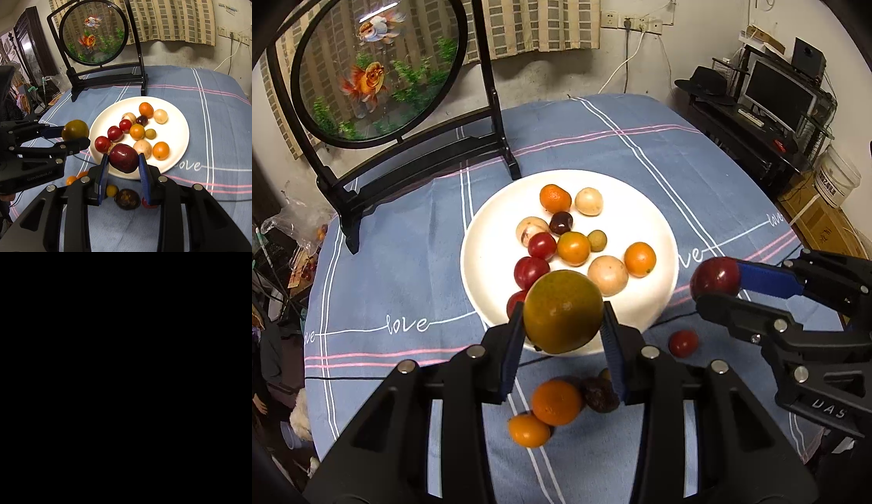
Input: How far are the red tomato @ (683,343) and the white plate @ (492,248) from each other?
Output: Roughly 24.5 centimetres.
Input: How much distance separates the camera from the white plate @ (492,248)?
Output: Somewhere near 28.8 centimetres.
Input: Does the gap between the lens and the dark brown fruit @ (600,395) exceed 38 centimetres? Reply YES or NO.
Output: NO
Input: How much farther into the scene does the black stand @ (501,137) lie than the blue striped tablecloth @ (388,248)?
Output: 5.9 centimetres, approximately.
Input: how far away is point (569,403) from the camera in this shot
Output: It's 17.5 centimetres away.
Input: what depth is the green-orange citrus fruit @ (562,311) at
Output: The camera is 9.6 centimetres from the green-orange citrus fruit @ (562,311).
